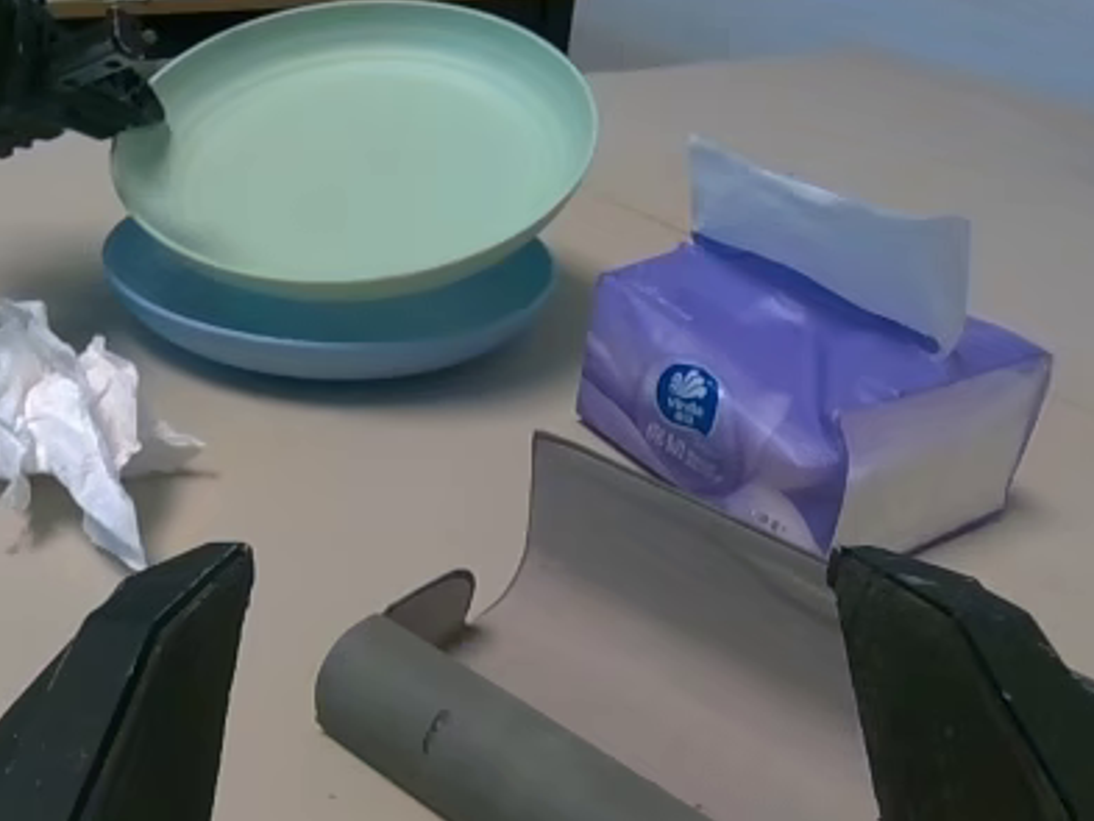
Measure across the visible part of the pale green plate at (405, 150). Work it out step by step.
Real size ≈ 18.3 cm
Opposite edges: (115, 150), (591, 150)
Apparent size = 591 - 115 = 476 px
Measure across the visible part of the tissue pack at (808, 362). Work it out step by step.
Real size ≈ 14.5 cm
Opposite edges: (596, 299), (1031, 429)
Apparent size = √((1031 - 596)² + (429 - 299)²) = 454 px
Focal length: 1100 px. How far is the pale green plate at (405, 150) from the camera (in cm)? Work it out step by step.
Depth = focal length · real size / apparent size = 1100 · 18.3 / 476 = 42.3 cm
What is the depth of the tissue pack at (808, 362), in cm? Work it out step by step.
Depth = focal length · real size / apparent size = 1100 · 14.5 / 454 = 35.1 cm
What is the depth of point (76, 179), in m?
0.58
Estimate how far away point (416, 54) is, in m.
0.47
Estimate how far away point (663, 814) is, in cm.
21.5
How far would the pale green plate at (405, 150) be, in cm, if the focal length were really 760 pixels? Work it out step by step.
Depth = focal length · real size / apparent size = 760 · 18.3 / 476 = 29.2 cm
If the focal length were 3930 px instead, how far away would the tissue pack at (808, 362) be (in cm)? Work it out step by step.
Depth = focal length · real size / apparent size = 3930 · 14.5 / 454 = 125.5 cm
